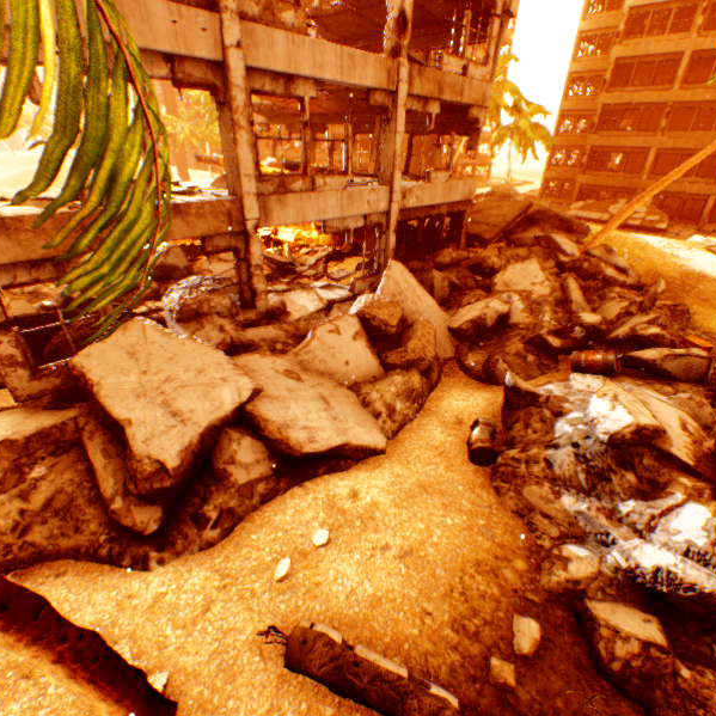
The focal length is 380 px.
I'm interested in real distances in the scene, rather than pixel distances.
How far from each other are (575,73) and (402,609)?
157 feet

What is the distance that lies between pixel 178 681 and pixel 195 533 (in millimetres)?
1817

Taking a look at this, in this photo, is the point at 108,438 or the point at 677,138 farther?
the point at 677,138

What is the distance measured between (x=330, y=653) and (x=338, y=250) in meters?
14.6

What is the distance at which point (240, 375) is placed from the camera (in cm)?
699

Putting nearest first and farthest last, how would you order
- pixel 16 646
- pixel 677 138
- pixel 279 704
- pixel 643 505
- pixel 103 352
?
pixel 16 646 → pixel 279 704 → pixel 643 505 → pixel 103 352 → pixel 677 138

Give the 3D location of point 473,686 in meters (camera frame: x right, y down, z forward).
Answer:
(1.30, 3.67, 4.19)

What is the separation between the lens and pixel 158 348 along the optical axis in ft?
22.8

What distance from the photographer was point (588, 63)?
35.1m

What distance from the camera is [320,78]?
870 centimetres

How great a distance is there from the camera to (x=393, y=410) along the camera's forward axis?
818 cm

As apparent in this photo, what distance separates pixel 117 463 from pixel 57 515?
3.87ft

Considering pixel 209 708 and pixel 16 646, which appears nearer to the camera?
pixel 16 646

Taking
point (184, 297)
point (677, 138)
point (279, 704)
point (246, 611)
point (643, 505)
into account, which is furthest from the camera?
point (677, 138)

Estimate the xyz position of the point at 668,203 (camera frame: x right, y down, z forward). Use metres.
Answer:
(34.33, -17.02, 41.64)

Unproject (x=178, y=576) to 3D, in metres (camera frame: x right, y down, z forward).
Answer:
(-2.49, 3.05, 5.35)

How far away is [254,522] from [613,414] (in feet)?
19.7

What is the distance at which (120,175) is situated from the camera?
136 cm

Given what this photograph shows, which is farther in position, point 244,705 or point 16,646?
point 244,705

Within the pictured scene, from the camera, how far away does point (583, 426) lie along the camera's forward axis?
21.7ft

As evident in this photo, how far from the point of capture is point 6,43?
17.6 feet

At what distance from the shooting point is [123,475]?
19.1 ft

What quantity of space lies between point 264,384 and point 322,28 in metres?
17.4
